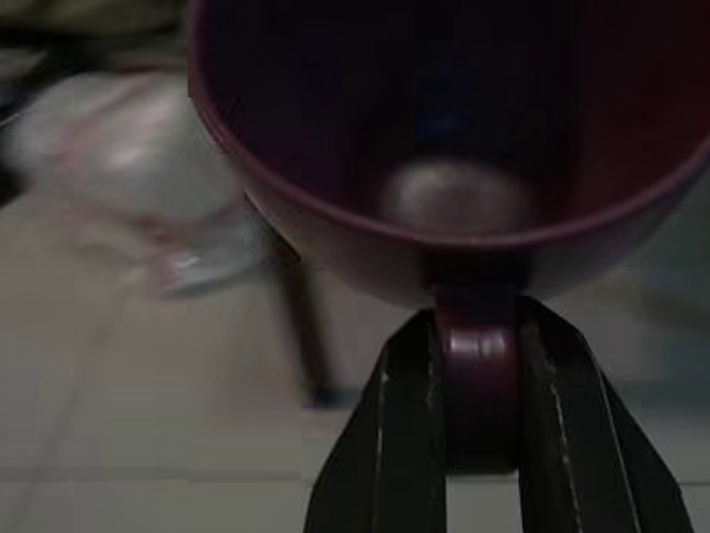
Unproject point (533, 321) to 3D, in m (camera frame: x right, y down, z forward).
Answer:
(0.023, 0.007, 0.091)

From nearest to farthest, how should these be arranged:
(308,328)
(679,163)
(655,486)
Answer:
(655,486)
(679,163)
(308,328)

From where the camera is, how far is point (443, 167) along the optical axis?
0.161m

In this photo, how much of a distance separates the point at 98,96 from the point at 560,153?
1241 millimetres

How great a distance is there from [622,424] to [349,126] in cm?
9.4

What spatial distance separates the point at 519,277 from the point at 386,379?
0.024 metres

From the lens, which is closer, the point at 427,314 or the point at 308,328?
the point at 427,314

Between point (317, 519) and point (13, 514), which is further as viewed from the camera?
point (13, 514)

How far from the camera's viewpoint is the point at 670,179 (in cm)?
9.1

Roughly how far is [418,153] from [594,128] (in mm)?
40

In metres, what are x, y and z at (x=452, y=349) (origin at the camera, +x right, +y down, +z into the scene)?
(0.012, 0.010, 0.089)

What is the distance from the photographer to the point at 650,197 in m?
0.091

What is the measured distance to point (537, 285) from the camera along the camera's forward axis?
10.0cm

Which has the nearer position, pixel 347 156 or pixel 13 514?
pixel 347 156

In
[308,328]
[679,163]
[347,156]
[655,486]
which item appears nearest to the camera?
[655,486]

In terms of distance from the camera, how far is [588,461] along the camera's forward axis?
0.072 m

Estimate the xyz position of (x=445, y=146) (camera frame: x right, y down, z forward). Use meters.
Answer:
(0.021, -0.027, 0.162)

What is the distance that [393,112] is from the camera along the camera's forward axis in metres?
0.158

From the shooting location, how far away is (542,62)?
144mm

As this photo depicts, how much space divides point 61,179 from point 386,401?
1.285 meters

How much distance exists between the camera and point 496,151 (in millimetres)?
159

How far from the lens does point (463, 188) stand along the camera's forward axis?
158 millimetres
